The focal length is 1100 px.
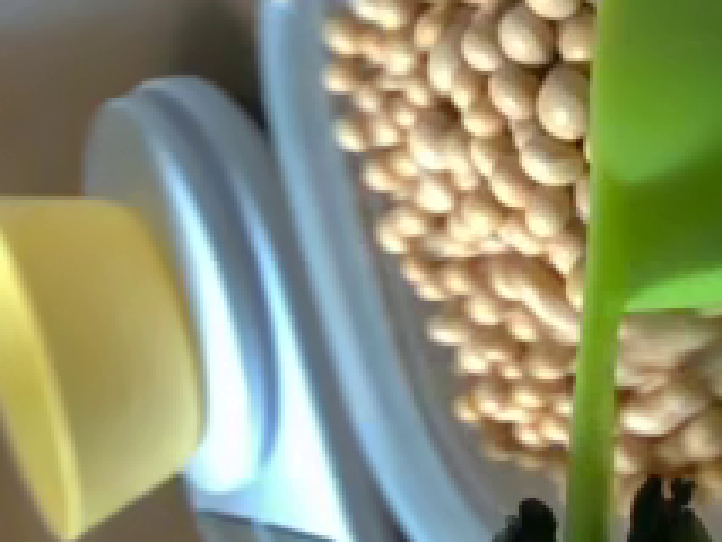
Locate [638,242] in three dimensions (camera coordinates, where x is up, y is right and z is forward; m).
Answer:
(0.003, 0.028, 0.106)

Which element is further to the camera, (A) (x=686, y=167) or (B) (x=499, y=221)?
(B) (x=499, y=221)

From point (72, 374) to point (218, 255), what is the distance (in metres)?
0.053

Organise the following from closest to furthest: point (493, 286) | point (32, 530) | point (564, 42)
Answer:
point (564, 42) → point (493, 286) → point (32, 530)

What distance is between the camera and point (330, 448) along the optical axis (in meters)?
0.344

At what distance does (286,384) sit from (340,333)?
0.565 feet

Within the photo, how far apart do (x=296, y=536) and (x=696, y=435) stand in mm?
262

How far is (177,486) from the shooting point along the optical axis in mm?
577

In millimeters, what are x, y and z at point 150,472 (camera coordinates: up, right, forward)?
(-64, -64, 373)

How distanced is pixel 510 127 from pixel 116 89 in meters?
0.392

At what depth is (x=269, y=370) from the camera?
35.1 centimetres

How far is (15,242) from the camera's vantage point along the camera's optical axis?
0.352m

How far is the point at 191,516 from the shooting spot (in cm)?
57.0

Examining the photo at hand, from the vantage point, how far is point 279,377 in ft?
1.160

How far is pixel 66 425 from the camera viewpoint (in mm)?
342

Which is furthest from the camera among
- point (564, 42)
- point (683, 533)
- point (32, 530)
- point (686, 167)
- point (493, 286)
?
point (32, 530)

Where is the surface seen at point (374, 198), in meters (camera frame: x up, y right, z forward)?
(0.012, 0.003, 0.175)

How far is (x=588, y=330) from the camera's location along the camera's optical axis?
10.3cm

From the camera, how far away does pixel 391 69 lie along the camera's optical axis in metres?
0.165

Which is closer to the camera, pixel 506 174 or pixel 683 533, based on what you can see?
pixel 683 533

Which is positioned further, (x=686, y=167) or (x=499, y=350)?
(x=499, y=350)

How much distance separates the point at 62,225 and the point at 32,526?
725 millimetres
